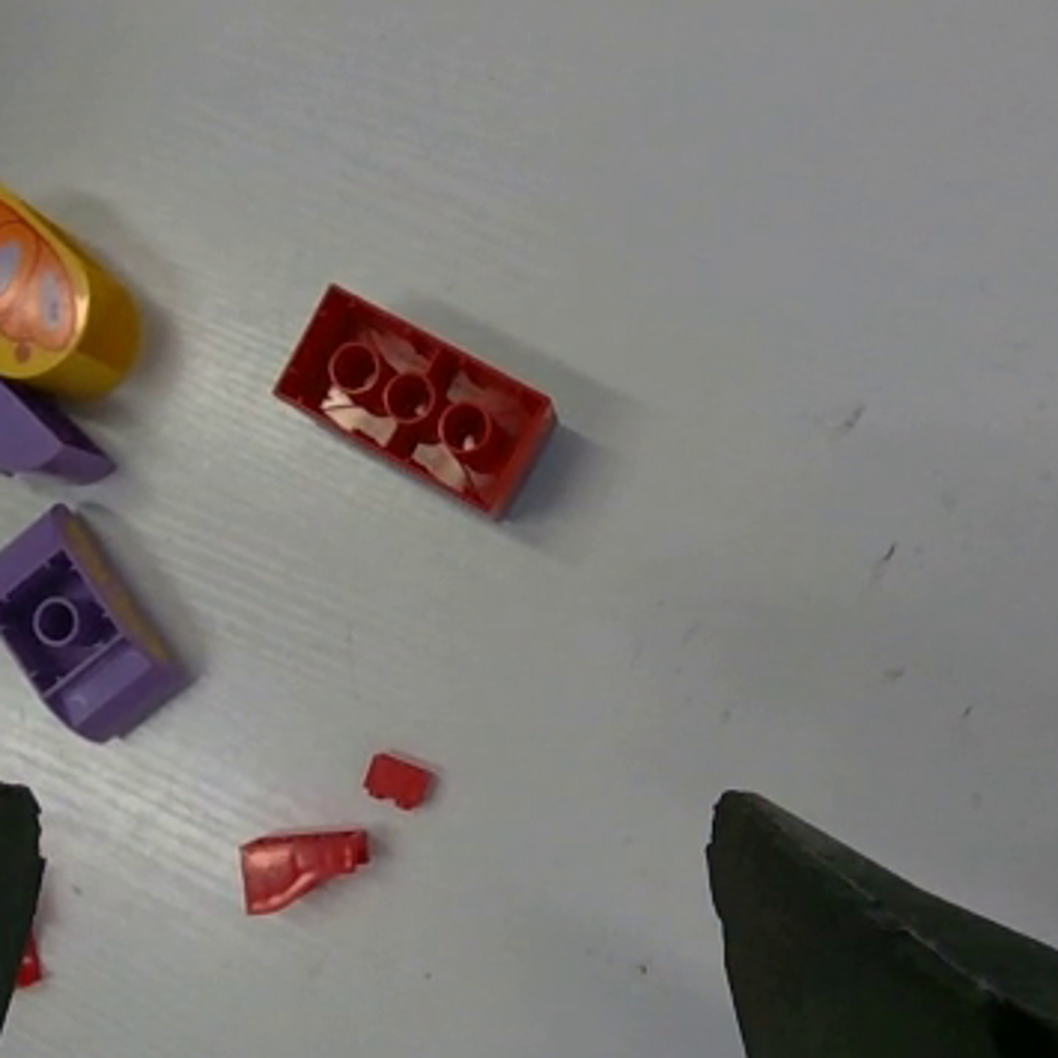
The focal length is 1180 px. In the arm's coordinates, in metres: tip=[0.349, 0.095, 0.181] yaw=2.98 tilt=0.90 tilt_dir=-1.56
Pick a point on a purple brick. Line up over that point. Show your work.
Purple brick: pixel (52, 600)
Spot straight below the gripper: (531, 743)
Offset right in the picture ≈ -0.128 m
Offset up in the picture ≈ 0.038 m
Picture right, in the arm's axes = (cos(yaw), sin(yaw)) = (cos(2.98), sin(2.98)) = (-0.987, 0.161)
Picture up, in the arm's axes = (-sin(yaw), cos(yaw)) = (-0.161, -0.987)
Move = offset right * picture right + offset up * picture up = -0.128 * (-0.987, 0.161) + 0.038 * (-0.161, -0.987) = (0.120, -0.058) m
Goal = tip + move = (0.349, 0.095) + (0.120, -0.058) = (0.469, 0.037) m
Distance to move = sqrt(0.120^2 + (-0.058)^2) = 0.133 m
Lined up before the move (within 0.02 m)? 0.133 >= 0.02, so no
